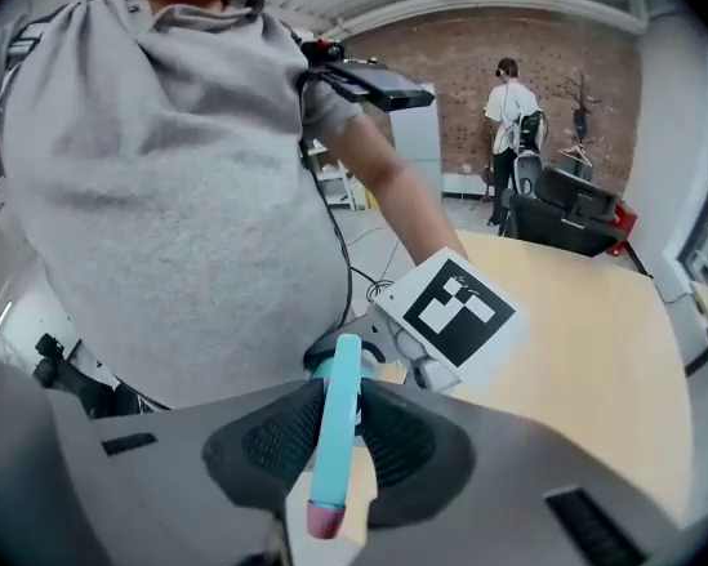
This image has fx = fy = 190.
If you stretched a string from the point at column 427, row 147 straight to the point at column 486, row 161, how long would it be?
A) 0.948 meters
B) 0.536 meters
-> A
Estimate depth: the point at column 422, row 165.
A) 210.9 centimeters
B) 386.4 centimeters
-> A
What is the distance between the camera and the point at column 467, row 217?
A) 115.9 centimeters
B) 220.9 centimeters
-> B
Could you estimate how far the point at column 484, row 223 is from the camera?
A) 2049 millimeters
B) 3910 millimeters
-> A
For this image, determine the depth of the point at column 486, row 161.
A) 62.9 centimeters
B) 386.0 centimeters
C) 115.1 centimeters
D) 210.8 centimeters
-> D
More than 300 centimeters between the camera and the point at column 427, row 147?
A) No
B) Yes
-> A
